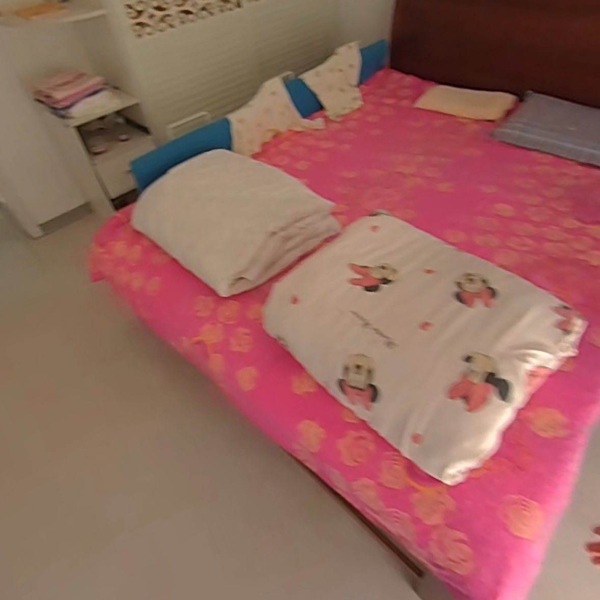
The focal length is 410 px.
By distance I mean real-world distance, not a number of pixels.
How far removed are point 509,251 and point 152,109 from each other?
81.55 inches

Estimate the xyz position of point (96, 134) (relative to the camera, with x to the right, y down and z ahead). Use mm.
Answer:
(-1224, -996, 2460)

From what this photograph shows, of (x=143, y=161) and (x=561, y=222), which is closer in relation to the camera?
(x=561, y=222)

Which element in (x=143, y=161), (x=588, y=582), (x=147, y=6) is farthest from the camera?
(x=147, y=6)

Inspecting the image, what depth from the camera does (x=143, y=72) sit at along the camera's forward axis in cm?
225.0

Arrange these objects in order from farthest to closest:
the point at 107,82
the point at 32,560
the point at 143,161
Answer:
the point at 107,82, the point at 143,161, the point at 32,560

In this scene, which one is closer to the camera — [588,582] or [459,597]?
[459,597]

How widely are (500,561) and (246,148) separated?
1.92 metres

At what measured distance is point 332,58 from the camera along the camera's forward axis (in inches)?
91.05

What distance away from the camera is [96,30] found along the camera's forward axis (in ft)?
7.01

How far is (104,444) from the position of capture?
1.58m

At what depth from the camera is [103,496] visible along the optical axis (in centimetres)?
138.2

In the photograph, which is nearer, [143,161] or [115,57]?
[143,161]

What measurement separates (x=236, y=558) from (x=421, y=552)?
707 millimetres

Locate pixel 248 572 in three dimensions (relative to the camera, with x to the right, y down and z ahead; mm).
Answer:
(-165, 880, 1373)

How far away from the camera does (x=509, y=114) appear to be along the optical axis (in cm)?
221.6

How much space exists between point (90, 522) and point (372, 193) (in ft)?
5.23

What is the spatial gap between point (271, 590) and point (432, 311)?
106.9 cm

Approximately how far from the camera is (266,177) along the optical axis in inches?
60.23

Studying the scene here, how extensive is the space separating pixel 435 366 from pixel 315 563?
0.95 m

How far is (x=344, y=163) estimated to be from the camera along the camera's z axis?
2011mm

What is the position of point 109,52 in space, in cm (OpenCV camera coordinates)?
(-103.0, -134.1, 218.8)

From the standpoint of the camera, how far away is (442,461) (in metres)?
0.84
